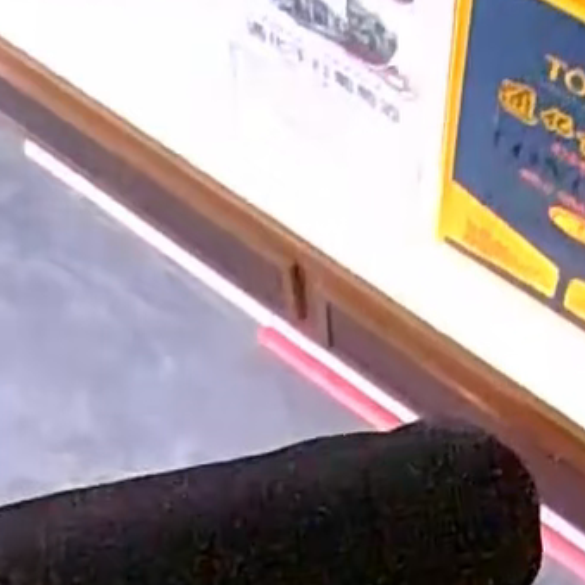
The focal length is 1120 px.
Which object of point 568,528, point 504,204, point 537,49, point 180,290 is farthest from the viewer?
point 180,290

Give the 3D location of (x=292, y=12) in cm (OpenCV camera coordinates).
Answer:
(0.0, -21.2, 83.9)

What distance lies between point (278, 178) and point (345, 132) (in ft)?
0.402

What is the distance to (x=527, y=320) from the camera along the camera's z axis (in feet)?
3.082

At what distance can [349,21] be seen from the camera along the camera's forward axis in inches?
31.55

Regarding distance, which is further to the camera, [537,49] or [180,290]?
[180,290]

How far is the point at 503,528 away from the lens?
0.593m

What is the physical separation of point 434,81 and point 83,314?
0.551 meters

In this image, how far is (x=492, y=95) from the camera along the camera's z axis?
74.8 cm

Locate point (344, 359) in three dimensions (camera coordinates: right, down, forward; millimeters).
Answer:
(49, 63, 1055)

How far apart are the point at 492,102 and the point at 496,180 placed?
77 millimetres

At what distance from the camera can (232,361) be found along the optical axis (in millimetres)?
1143

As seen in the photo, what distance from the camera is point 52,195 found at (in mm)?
1199

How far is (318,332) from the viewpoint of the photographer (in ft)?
3.490

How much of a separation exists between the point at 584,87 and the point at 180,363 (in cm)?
60.6

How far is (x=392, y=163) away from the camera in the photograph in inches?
35.22

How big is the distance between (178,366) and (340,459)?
0.588m

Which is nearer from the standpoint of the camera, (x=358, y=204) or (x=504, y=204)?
(x=504, y=204)

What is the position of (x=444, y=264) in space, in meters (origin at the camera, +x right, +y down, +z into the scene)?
(0.129, -0.023, 0.943)

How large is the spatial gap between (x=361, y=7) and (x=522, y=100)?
0.135 meters

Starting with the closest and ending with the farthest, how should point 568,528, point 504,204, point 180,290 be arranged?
point 504,204
point 568,528
point 180,290

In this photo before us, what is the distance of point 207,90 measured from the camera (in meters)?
1.005
